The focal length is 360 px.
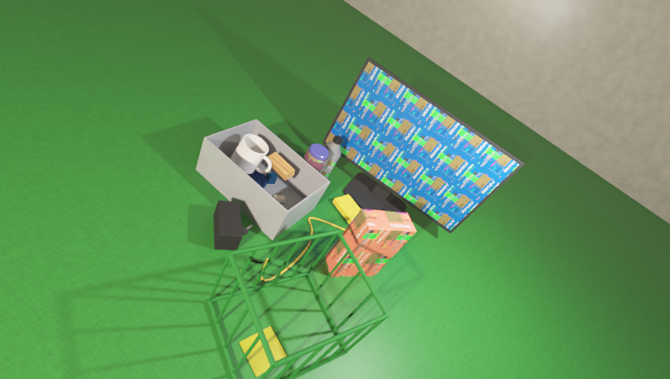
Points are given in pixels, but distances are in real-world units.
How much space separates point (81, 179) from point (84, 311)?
330mm

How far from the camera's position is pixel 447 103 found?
7.533 feet

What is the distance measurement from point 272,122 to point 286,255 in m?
0.575

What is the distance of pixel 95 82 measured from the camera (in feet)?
3.495

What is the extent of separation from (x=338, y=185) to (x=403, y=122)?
0.310 m

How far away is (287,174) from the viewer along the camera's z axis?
1.005 m

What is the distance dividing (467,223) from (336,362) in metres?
0.853

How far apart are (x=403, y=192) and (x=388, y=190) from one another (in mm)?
57

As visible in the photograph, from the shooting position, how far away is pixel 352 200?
1170 mm

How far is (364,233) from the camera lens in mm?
833

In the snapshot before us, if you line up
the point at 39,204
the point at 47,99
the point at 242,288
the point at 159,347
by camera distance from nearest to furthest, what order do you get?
the point at 242,288 < the point at 159,347 < the point at 39,204 < the point at 47,99

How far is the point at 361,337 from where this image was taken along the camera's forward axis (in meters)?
0.771

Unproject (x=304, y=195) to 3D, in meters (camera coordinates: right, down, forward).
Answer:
(-0.093, 0.018, 1.098)

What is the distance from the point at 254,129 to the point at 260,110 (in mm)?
266

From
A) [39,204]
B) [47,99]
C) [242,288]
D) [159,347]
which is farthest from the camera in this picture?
[47,99]

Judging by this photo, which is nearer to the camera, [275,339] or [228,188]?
[275,339]

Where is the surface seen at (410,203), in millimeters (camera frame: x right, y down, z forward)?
(255, 47, 1208)

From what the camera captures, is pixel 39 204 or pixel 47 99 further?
pixel 47 99

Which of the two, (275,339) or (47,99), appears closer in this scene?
(275,339)

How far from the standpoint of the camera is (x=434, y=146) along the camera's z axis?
1.079m

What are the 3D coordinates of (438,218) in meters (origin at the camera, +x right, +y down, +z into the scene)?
(0.343, 0.096, 1.190)

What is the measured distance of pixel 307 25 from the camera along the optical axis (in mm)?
2162

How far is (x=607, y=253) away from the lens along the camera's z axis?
1800mm
